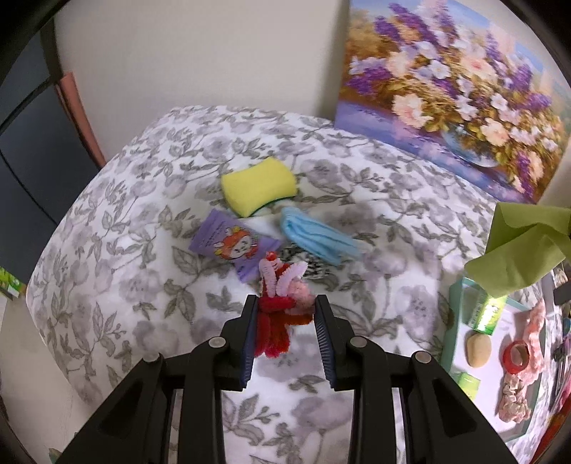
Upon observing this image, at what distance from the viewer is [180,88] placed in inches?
19.50

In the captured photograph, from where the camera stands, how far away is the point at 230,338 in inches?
3.14

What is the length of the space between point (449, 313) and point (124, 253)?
0.471m

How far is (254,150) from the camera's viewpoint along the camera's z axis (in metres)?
0.379

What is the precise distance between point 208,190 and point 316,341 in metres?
0.270

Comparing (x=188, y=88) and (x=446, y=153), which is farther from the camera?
(x=188, y=88)

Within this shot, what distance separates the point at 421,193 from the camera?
0.326 meters

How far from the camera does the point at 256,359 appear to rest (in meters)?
0.207

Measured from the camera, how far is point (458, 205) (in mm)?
318

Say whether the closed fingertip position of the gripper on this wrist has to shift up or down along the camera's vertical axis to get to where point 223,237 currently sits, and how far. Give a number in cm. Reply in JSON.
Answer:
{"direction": "up", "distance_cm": 4.4}

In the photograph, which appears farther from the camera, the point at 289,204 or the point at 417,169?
the point at 417,169

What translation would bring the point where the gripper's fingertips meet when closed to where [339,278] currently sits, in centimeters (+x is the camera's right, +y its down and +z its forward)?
(6.6, 0.5, 12.3)

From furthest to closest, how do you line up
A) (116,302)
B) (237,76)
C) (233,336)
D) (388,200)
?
1. (237,76)
2. (388,200)
3. (116,302)
4. (233,336)

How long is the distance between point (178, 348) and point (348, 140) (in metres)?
0.454

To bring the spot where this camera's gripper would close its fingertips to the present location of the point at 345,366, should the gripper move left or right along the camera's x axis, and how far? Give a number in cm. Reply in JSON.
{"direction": "right", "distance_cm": 2.2}

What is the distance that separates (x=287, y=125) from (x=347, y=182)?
205mm

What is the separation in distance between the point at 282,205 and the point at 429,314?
0.822 feet

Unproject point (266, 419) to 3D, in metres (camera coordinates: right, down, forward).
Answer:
(-0.019, 0.179, 0.173)

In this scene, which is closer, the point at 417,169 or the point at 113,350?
the point at 113,350

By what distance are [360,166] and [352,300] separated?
244mm

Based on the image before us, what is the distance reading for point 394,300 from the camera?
0.237 m

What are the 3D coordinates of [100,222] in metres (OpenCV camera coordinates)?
(-0.345, -0.043, 0.301)

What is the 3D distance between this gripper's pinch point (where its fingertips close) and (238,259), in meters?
0.116

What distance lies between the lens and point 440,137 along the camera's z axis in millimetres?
330

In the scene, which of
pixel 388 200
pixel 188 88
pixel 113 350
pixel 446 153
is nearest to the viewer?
pixel 113 350

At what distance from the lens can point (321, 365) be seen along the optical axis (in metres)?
0.203

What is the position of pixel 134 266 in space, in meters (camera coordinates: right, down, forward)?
(-0.213, 0.030, 0.259)
